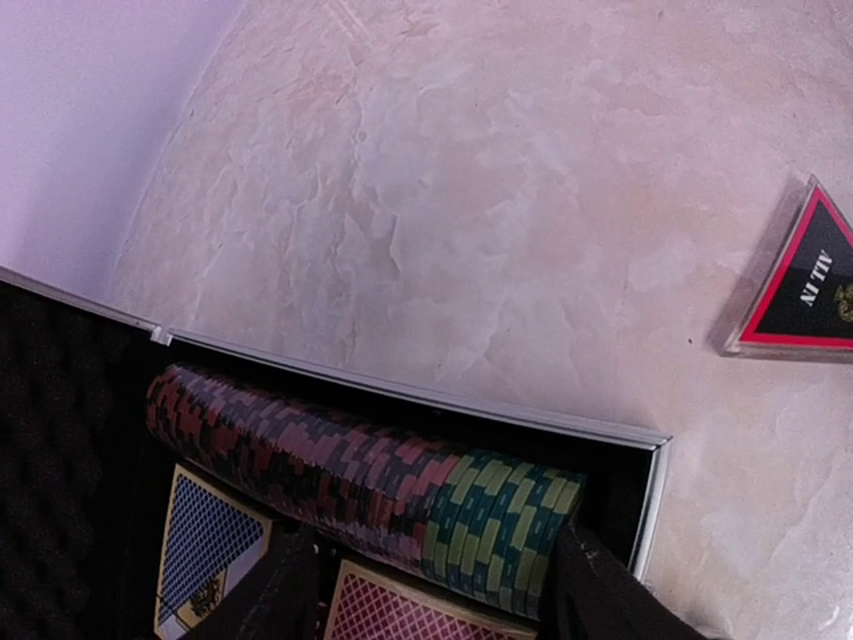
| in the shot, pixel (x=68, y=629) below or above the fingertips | Below. |
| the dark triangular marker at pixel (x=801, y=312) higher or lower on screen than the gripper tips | Higher. |
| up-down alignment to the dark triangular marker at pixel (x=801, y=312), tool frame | Up by 4.3 centimetres. |
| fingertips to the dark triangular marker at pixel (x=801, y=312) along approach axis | 3.3 centimetres. |
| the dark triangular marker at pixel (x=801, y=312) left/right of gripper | Right. |
